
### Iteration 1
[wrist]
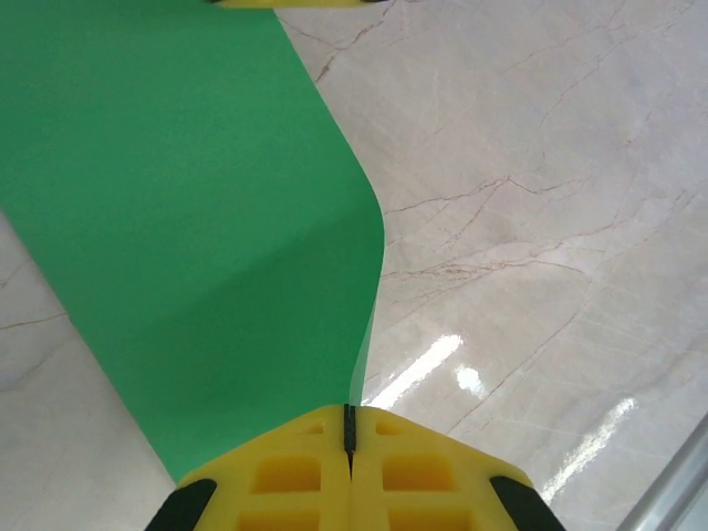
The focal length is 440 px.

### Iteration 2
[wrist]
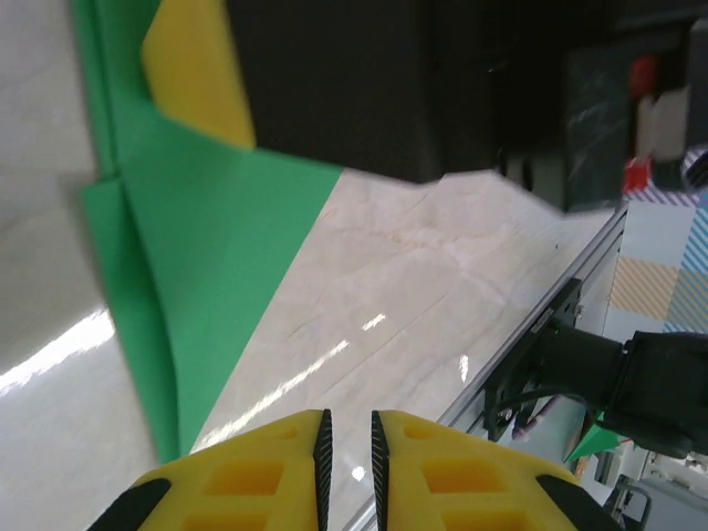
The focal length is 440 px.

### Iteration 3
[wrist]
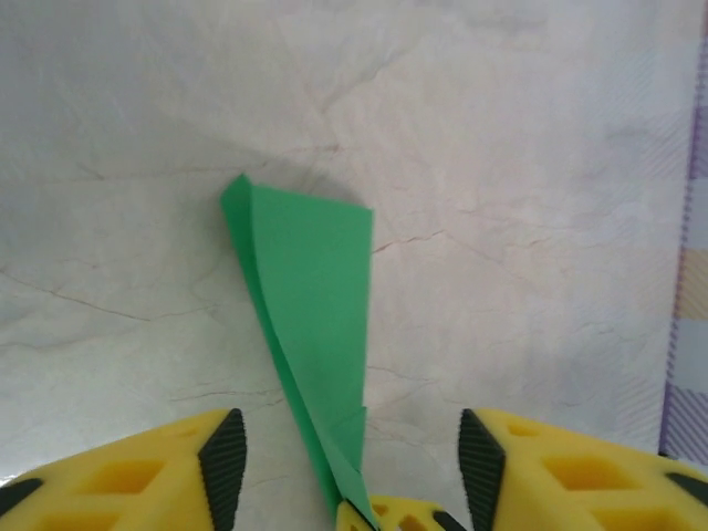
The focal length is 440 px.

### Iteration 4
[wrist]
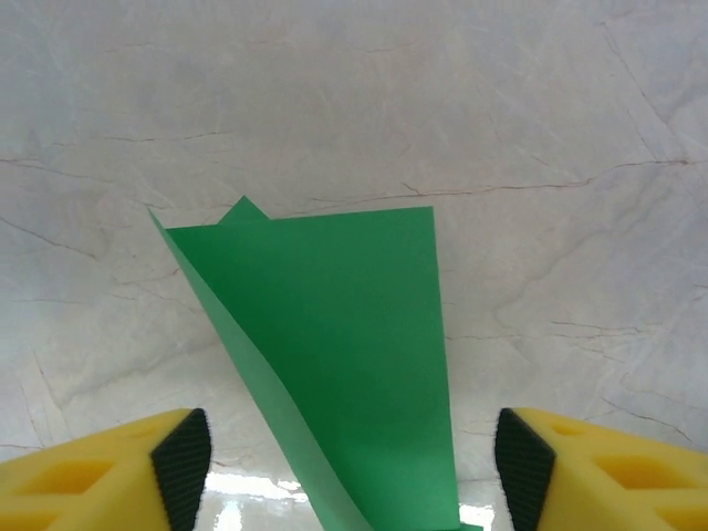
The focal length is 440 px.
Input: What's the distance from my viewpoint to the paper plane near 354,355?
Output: about 14.0 cm
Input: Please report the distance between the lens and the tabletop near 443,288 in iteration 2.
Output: about 24.6 cm
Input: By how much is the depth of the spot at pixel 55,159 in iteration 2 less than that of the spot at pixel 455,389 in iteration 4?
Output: 5.5 cm
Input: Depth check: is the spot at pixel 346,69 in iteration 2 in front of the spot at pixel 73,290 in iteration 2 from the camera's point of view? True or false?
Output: true
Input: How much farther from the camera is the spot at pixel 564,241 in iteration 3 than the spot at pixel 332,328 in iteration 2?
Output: 14.6 cm
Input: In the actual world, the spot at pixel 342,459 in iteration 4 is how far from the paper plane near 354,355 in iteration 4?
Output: about 3.3 cm
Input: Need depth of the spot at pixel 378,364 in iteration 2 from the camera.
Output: about 21.5 cm
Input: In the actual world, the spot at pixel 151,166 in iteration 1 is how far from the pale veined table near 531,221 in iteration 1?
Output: about 15.4 cm
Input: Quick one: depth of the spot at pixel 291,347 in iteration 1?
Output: about 15.1 cm
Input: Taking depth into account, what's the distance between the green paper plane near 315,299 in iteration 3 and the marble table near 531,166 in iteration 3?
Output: about 18.9 cm
